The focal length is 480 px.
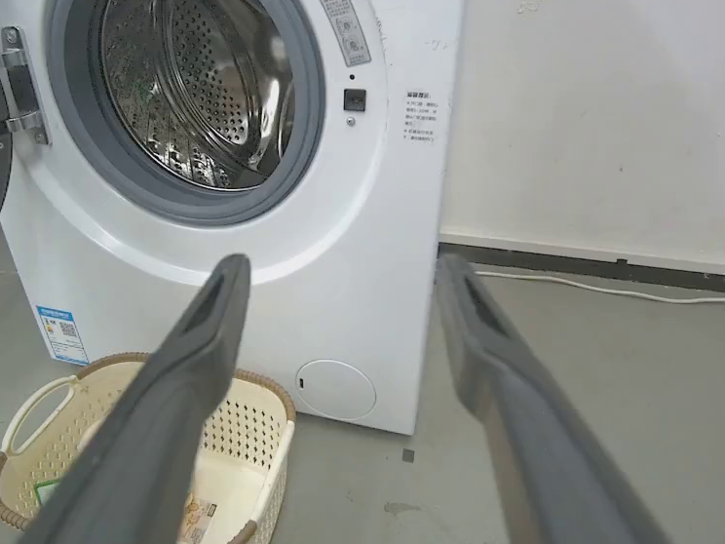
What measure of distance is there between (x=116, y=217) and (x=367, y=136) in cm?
36.1

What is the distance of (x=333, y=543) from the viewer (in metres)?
0.585

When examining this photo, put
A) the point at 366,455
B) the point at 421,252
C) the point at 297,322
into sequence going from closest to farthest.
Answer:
the point at 421,252, the point at 297,322, the point at 366,455

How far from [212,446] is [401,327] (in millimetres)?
317

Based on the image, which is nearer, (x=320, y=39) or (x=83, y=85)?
(x=320, y=39)

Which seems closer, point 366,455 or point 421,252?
point 421,252

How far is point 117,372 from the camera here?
61.6 cm

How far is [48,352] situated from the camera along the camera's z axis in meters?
0.831

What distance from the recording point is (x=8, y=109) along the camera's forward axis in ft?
1.690

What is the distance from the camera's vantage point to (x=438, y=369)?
0.832m

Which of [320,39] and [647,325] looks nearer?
[320,39]

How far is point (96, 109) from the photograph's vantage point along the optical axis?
57.7 cm

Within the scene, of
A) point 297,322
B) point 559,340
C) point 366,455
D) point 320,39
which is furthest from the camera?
point 559,340

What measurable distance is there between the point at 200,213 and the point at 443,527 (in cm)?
49.0

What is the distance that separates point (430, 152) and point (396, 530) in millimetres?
455

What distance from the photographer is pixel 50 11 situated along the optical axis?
0.483 meters

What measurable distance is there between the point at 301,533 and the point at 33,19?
0.678 metres

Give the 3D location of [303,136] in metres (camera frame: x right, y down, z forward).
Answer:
(-0.063, -0.145, 0.499)

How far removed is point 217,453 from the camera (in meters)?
0.656

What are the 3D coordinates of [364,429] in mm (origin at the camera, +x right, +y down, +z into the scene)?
(3, 232, 726)

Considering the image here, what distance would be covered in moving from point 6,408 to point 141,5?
2.124 feet

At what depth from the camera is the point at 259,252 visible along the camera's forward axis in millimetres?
584

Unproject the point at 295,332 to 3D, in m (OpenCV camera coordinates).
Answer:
(-0.087, 0.078, 0.622)
